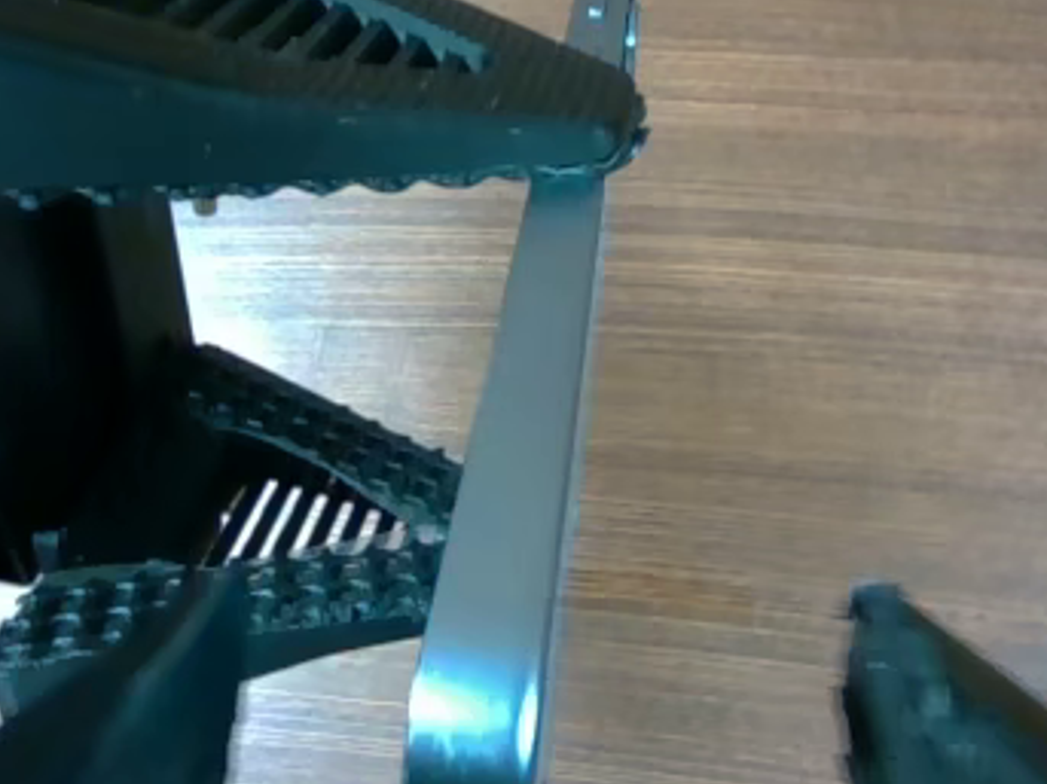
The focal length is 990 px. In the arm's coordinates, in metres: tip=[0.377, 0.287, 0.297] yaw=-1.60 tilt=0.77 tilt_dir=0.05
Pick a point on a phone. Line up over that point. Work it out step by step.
Phone: pixel (532, 379)
Going straight down, the gripper lands at: (544, 628)
Gap right in the image ~ -0.001 m
Gap up in the image ~ 0.023 m
Image right, in the arm's axes = (cos(yaw), sin(yaw)) = (cos(-1.60), sin(-1.60)) = (-0.029, -1.000)
Image up, in the arm's axes = (-sin(yaw), cos(yaw)) = (1.000, -0.029)
Move = gap right * image right + gap up * image up = -0.001 * (-0.029, -1.000) + 0.023 * (1.000, -0.029) = (0.023, 0.000) m
Goal = tip + move = (0.377, 0.287) + (0.023, 0.000) = (0.400, 0.287) m
Distance to move = sqrt(0.023**2 + 0.000**2) = 0.023 m
Lined up to begin with (within 0.02 m)? 0.023 >= 0.02, so no
